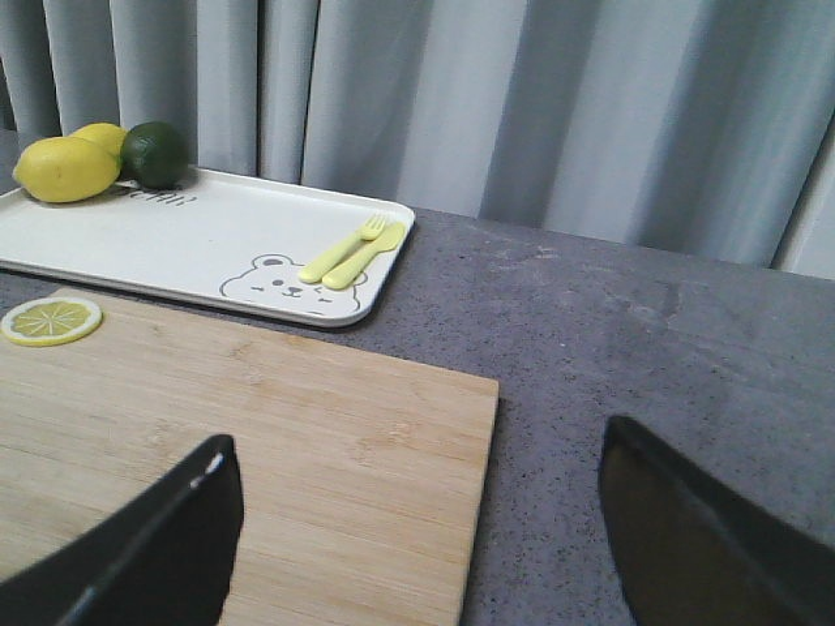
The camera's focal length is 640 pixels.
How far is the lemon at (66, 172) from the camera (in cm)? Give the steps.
Real size ≈ 6.2 cm
Opposite edges: (66, 137), (66, 201)
Apparent size = 201 - 137 = 64 px
Depth = focal length × real size / apparent size = 640 × 6.2 / 64 = 62.0 cm
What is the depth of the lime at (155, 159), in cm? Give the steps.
Real size ≈ 6.9 cm
Opposite edges: (155, 121), (155, 188)
Apparent size = 188 - 121 = 67 px
Depth = focal length × real size / apparent size = 640 × 6.9 / 67 = 65.9 cm
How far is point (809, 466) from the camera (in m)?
0.41
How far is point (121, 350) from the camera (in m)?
0.41
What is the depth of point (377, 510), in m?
0.32
